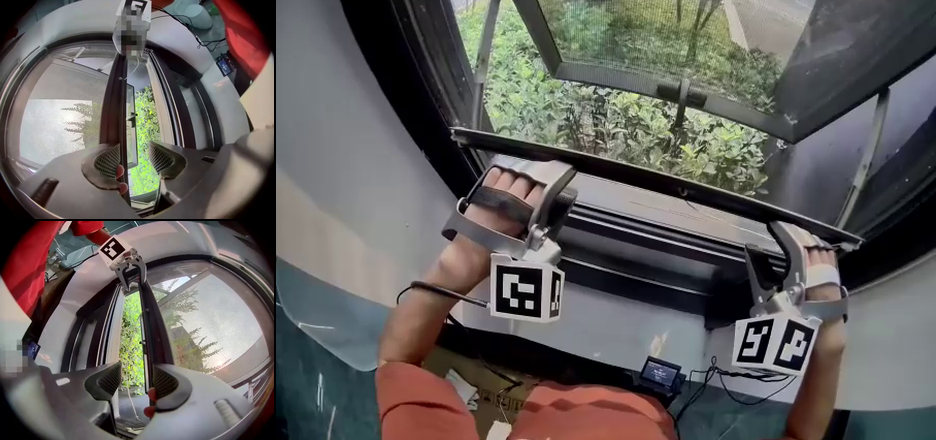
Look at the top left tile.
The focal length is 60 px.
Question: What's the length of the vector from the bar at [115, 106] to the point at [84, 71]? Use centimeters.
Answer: approximately 51.5 centimeters

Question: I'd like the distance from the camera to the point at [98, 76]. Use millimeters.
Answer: approximately 436 millimeters

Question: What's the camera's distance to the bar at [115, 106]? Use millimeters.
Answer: approximately 112 millimeters

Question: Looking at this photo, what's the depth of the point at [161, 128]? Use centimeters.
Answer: approximately 26.1 centimeters

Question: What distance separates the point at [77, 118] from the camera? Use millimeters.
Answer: approximately 287 millimeters

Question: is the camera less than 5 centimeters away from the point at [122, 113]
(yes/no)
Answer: no

